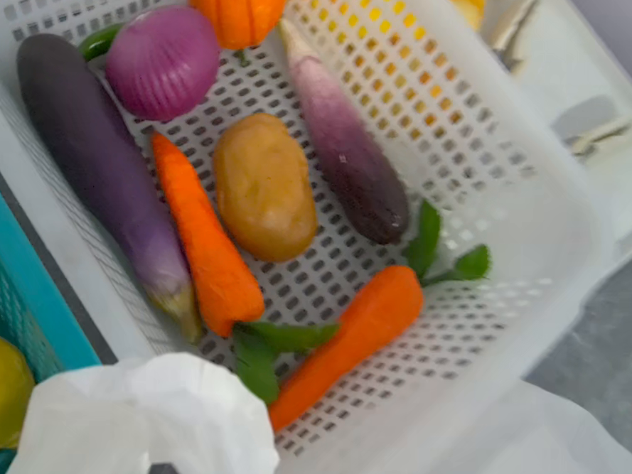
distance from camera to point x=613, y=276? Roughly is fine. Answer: 434 mm.
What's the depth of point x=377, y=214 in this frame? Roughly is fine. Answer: 321 mm.
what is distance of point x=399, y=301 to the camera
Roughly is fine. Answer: 307 mm.
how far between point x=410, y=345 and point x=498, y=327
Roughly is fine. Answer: 50 mm.
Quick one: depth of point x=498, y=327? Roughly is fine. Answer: 271 mm.
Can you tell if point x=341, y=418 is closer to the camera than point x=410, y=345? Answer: Yes.
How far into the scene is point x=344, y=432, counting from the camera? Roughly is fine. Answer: 242 mm.
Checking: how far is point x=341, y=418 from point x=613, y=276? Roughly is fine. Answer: 290 mm.
